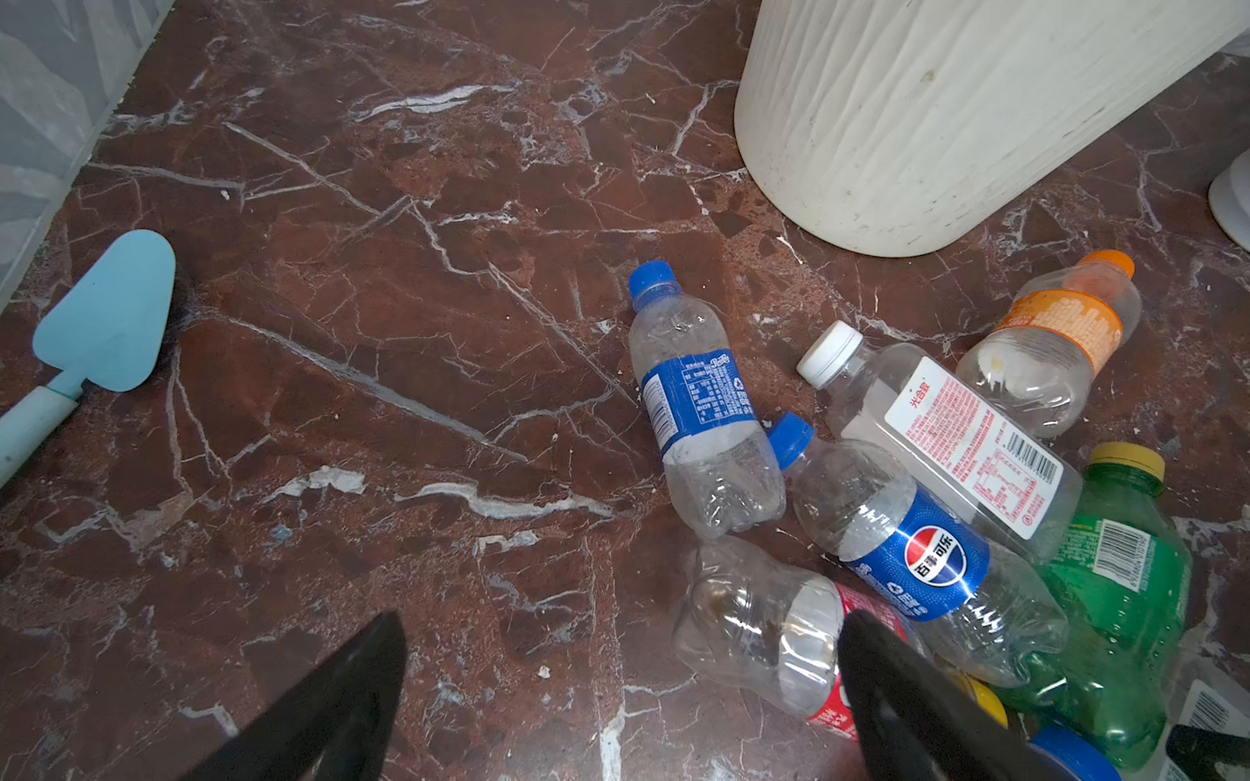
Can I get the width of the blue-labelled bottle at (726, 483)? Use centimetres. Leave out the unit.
5.3
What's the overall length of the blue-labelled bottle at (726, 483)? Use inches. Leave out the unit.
6.1
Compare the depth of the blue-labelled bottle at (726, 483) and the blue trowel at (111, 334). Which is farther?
blue trowel
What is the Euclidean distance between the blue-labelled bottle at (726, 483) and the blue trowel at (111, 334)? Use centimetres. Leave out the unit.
36.4
